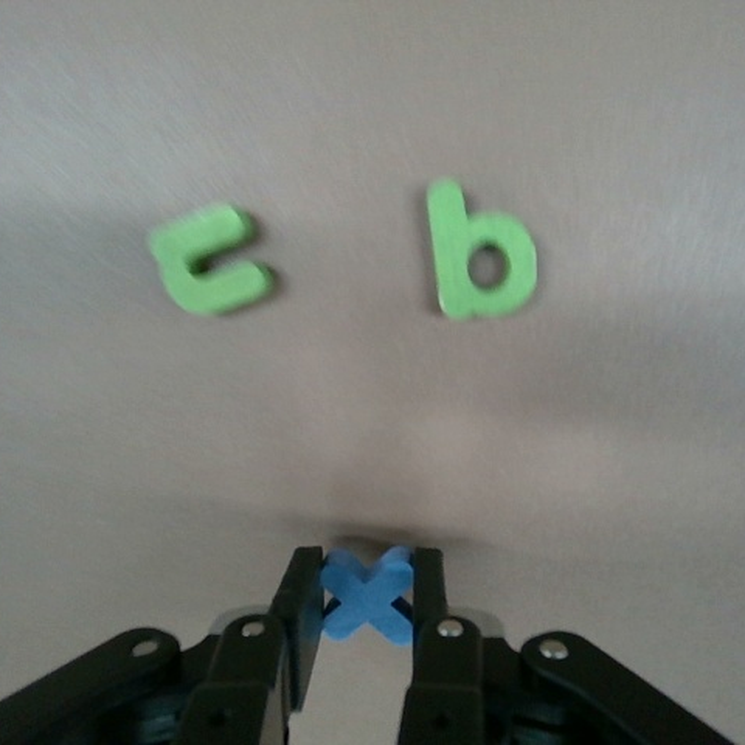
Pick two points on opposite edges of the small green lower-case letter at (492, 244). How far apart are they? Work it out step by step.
Physical size ≈ 2.3 cm
Edges: (434, 252), (531, 240)
Apparent size = √((531 - 434)² + (252 - 240)²) = 98 px
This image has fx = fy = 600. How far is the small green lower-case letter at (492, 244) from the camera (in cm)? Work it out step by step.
Depth = focal length × physical size / apparent size = 600 × 2.3 / 98 = 14.1 cm
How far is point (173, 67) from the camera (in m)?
0.145
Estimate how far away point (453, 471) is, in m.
0.161
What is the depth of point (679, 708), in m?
0.094
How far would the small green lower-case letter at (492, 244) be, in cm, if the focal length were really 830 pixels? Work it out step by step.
Depth = focal length × physical size / apparent size = 830 × 2.3 / 98 = 19.5 cm
